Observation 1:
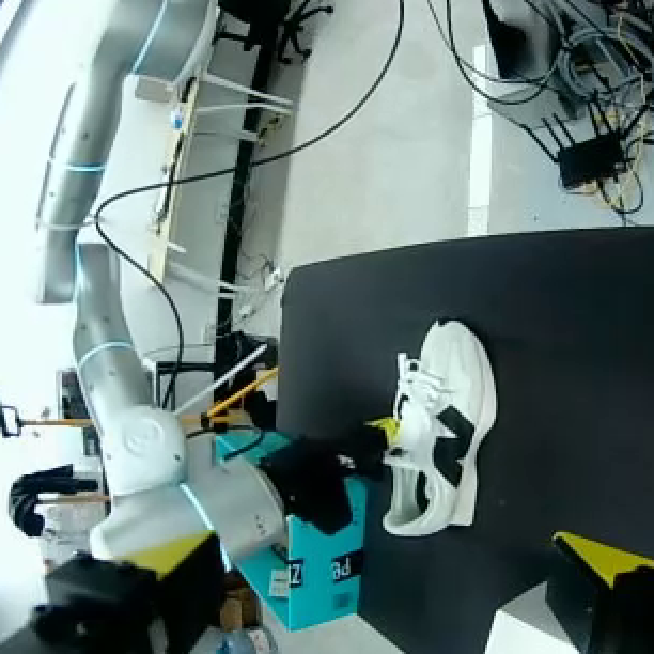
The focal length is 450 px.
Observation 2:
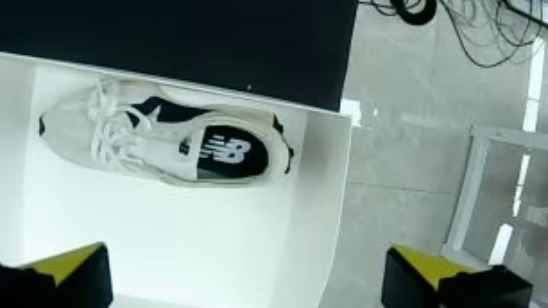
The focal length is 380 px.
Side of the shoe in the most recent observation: left.
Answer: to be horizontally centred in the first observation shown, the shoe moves left.
